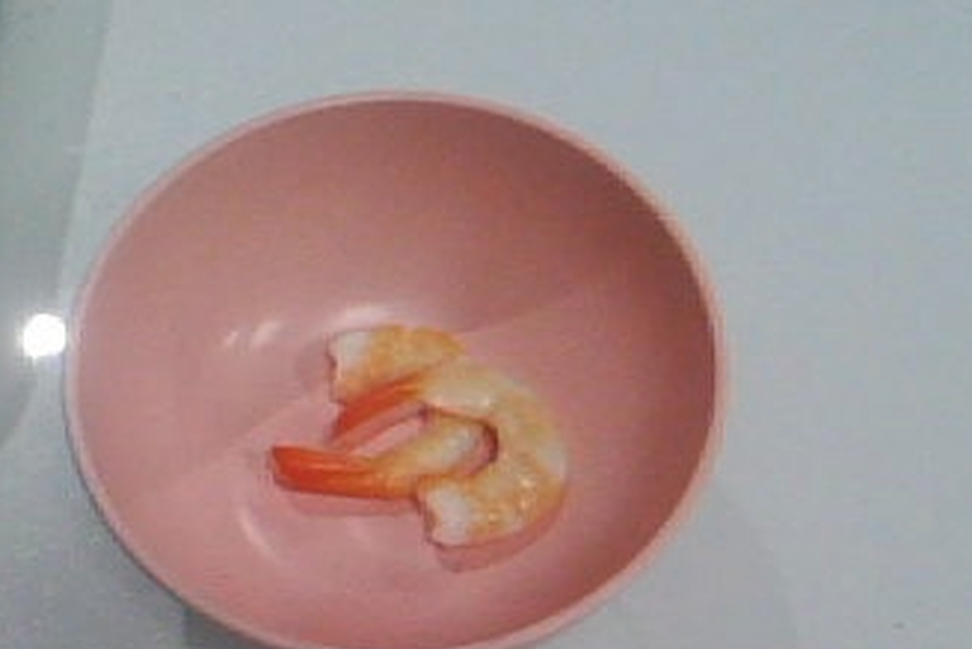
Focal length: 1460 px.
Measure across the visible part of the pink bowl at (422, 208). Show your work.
Real span ≈ 13.2 cm
Edge pixels: (66, 382), (724, 382)
Span in the image = 724 - 66 = 658 px
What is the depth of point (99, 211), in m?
0.391
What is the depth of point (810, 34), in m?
0.406
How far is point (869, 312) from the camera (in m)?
0.366
